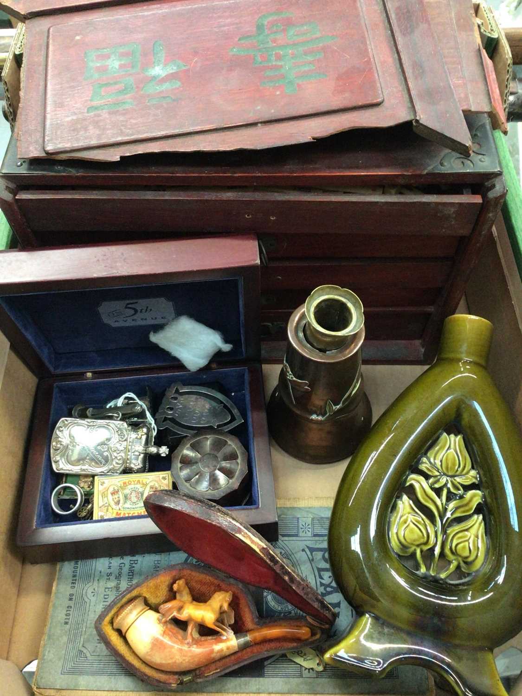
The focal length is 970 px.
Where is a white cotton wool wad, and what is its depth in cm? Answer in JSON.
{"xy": [190, 342], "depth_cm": 67.8}
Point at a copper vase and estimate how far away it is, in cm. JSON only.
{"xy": [321, 380], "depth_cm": 60.2}
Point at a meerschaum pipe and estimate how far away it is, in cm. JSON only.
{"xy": [185, 650], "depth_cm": 58.6}
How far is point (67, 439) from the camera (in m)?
0.661
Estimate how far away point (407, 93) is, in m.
0.577
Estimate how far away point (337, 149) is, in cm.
59.8
